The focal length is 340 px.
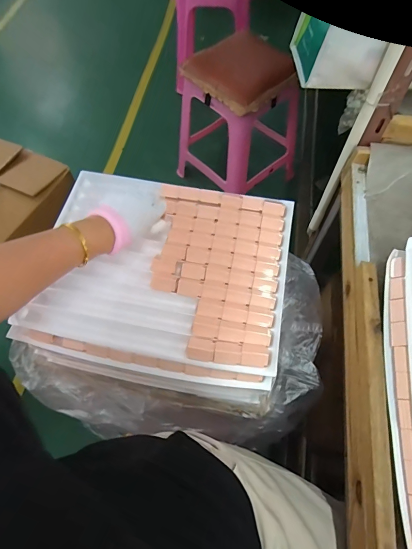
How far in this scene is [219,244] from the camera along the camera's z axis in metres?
0.554

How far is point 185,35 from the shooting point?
1.457 m

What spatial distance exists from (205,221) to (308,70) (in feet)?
0.881

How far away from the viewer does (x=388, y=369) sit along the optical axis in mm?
401

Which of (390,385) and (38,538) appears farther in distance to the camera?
(390,385)

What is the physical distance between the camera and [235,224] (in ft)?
1.878

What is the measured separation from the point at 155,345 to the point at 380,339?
11.82 inches

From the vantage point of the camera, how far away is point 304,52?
19.65 inches

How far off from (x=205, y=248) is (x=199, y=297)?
87 mm

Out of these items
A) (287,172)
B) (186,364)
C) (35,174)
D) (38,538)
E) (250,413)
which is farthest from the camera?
(287,172)

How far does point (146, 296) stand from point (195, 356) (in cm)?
12.3

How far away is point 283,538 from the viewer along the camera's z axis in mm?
405

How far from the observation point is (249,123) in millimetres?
1000

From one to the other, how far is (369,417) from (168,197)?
0.441 m

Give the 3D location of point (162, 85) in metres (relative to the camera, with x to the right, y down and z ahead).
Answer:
(-0.207, -0.903, 1.610)

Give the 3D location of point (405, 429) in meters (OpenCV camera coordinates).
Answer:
(0.215, 0.167, 0.364)

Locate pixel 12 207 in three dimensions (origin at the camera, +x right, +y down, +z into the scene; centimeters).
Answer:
(-59.0, -20.4, 103.1)

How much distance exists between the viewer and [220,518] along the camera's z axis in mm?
349

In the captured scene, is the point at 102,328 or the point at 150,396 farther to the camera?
the point at 150,396

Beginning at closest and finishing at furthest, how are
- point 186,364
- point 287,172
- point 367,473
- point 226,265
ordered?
point 367,473 < point 186,364 < point 226,265 < point 287,172

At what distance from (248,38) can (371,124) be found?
0.737m

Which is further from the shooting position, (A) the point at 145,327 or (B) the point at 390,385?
(A) the point at 145,327

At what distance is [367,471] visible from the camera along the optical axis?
0.374m
